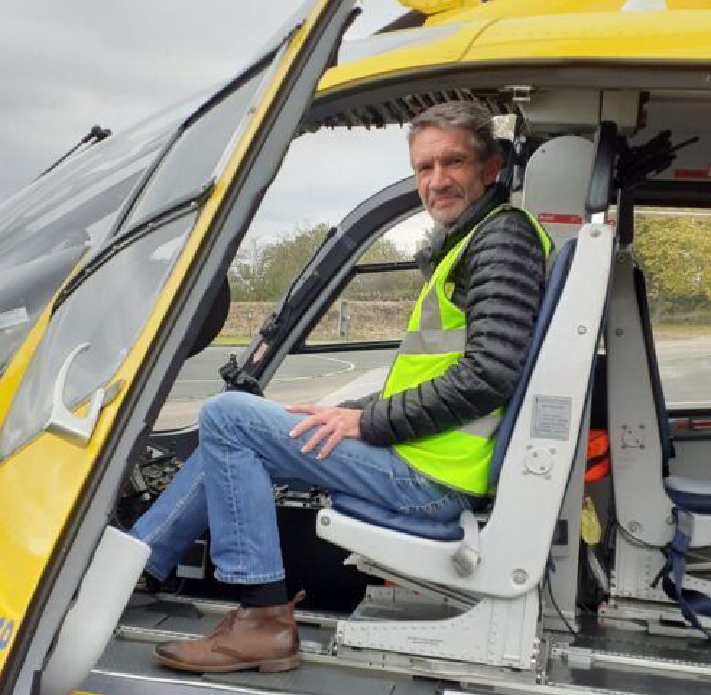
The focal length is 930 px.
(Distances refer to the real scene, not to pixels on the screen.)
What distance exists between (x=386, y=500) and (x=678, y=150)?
5.94ft

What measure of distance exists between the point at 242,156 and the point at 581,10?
4.83 ft

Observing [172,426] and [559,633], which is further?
[172,426]

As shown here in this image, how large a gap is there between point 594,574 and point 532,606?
855mm

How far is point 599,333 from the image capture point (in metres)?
2.14

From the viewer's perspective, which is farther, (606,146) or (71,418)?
(606,146)

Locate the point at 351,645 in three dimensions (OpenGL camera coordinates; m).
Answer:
(-0.01, -0.72, -2.24)

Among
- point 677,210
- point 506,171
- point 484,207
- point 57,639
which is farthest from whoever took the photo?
point 677,210

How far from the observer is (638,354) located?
2964 millimetres

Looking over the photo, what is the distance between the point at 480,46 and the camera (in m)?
2.15

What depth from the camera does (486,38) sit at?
2168 mm

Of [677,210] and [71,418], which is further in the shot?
[677,210]

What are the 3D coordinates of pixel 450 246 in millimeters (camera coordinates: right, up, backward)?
(238, 254, -2348)

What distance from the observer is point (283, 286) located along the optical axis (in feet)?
12.0

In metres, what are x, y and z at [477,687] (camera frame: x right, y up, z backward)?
(0.28, -0.78, -2.11)

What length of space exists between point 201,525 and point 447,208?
1110 millimetres

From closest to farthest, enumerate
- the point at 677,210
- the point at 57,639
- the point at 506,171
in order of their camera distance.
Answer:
the point at 57,639, the point at 506,171, the point at 677,210

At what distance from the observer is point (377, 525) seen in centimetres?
220

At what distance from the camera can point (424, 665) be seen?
2166 mm

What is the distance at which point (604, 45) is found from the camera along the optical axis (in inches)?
81.9

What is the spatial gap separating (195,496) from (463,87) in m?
1.31

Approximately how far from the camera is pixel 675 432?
11.8ft

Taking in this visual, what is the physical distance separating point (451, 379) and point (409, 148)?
688 mm
